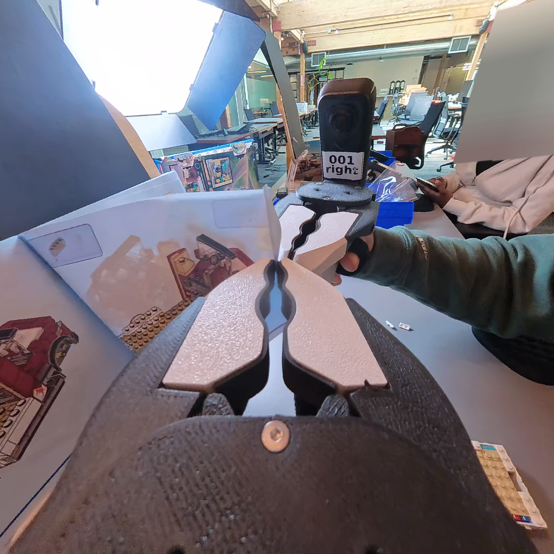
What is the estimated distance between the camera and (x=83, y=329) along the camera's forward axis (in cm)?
16.6

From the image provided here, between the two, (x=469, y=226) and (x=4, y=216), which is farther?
(x=469, y=226)

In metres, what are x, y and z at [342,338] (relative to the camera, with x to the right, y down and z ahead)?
(0.022, 0.021, 0.078)

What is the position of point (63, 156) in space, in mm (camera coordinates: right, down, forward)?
(-165, -93, 180)

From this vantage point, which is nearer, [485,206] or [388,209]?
[388,209]

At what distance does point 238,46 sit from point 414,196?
1.980 ft

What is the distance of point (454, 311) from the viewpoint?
0.328 m

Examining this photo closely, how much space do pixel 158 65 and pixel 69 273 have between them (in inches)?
18.29

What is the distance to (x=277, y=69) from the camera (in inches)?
34.54

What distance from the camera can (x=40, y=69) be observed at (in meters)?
0.177

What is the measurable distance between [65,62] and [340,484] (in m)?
0.328

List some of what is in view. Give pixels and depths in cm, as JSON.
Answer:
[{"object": "small built brick plate", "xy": [503, 485], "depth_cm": 23.4}, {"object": "blue bin", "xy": [392, 209], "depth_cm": 71.6}, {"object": "seated person", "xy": [494, 195], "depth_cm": 84.6}, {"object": "grey table", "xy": [456, 375], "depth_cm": 34.9}, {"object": "open building-instruction booklet", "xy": [143, 233], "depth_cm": 13.1}, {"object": "toy box", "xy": [209, 171], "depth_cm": 51.3}]

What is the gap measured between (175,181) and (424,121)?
11.684 feet

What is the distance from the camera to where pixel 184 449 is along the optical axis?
48mm

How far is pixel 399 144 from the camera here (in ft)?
8.724

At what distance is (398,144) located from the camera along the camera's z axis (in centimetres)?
265.6

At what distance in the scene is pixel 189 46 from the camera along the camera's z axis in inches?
16.31

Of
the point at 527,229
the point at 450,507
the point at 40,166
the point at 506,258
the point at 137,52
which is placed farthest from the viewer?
the point at 527,229
